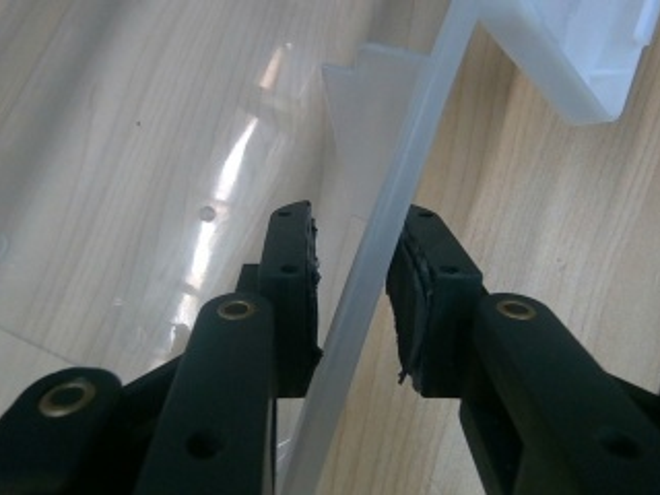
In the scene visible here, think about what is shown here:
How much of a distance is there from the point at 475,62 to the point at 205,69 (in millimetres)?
112

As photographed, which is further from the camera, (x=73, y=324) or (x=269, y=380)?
(x=73, y=324)

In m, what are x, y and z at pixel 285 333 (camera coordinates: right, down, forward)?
(-0.008, 0.016, 0.084)

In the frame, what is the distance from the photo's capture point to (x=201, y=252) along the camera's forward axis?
0.566 feet

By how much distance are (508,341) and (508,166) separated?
118mm

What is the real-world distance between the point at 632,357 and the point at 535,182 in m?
0.07

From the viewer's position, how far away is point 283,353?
0.08 metres

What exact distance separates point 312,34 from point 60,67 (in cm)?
11.4

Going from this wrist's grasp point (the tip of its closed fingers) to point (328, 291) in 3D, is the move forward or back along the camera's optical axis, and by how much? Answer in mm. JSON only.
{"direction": "forward", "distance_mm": 53}

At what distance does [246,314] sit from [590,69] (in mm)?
103

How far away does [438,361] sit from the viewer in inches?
3.34

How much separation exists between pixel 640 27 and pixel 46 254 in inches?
8.38

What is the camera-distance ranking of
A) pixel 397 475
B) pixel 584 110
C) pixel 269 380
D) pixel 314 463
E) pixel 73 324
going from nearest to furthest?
pixel 269 380 < pixel 314 463 < pixel 584 110 < pixel 397 475 < pixel 73 324

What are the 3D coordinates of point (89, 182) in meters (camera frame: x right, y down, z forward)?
(-0.100, -0.027, 0.183)

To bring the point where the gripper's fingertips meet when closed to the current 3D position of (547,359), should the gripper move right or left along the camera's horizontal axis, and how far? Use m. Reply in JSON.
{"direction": "right", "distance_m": 0.024}

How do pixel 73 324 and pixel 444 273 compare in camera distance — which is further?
pixel 73 324

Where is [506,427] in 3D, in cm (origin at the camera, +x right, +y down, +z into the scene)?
(2.8, 2.9, 7.2)

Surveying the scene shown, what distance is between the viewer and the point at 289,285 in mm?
82

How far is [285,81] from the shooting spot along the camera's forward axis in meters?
0.18

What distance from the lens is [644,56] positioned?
0.17 m

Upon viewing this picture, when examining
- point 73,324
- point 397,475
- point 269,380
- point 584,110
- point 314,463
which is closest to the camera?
point 269,380

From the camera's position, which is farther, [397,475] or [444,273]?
[397,475]

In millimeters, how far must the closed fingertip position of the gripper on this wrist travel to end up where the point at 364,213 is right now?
61

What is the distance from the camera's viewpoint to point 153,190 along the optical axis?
18.0cm

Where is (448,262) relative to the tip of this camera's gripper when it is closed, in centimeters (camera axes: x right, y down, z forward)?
(1.5, 0.1, -2.7)

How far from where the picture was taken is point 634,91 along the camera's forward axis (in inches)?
6.79

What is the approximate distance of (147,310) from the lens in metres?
0.17
